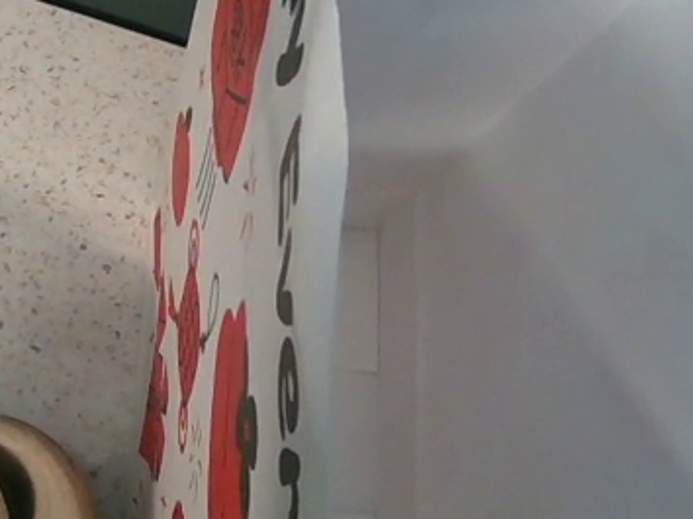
The camera sees the spot at column 8, row 269 at a depth of 32.5 cm.
From the spot at column 558, row 408 to the spot at column 130, row 222 it is 20.2 cm.
In the real scene, the spot at column 515, row 275 and the spot at column 288, row 87 are separated by 19.0 cm, point to point.
